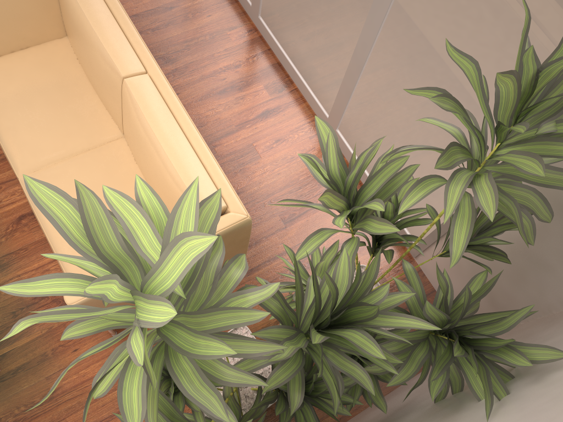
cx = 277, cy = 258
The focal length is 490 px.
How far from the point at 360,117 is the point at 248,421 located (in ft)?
6.94

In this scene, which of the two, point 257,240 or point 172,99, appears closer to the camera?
point 172,99

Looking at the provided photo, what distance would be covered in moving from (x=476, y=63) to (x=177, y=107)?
4.68ft

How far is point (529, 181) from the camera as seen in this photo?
1.46 meters

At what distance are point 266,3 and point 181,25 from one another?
656 mm

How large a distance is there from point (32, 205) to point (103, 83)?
2.37 ft

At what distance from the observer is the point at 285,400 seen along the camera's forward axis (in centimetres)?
210

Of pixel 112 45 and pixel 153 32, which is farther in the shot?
pixel 153 32

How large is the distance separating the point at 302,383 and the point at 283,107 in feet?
7.27

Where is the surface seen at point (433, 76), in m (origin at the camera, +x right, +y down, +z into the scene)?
(0.71, -0.83, 2.21)

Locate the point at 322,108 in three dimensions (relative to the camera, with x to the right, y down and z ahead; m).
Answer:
(0.30, -1.00, 3.23)

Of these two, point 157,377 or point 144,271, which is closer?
point 144,271

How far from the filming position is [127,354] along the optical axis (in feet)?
3.74

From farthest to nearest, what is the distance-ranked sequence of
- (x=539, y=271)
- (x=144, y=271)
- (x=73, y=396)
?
(x=73, y=396), (x=539, y=271), (x=144, y=271)

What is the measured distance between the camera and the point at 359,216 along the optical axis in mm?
1839

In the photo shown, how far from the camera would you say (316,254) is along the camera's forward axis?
2.35 metres

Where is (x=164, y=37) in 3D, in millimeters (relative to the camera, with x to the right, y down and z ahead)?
(-793, -1550, 3400)

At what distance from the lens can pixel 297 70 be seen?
3290 mm

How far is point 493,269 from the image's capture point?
97.5 inches

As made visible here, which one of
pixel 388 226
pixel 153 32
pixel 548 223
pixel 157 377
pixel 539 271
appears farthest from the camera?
pixel 153 32

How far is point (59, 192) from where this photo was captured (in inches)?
36.8

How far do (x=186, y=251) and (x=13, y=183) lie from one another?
102 inches

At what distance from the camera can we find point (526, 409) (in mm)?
1269
